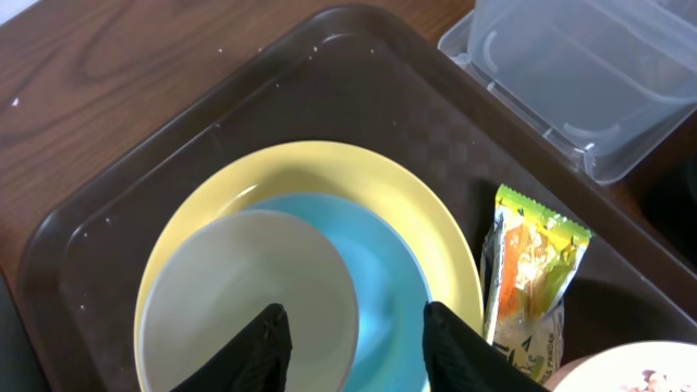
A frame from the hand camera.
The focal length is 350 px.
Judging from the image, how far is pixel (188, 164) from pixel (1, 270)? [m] 0.142
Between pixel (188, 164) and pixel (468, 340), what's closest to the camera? pixel (468, 340)
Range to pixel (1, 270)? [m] 0.234
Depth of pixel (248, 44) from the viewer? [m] 0.269
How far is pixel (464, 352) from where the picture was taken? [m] 0.065
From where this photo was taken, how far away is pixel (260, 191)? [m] 0.221
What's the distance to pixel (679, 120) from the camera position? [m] 0.199
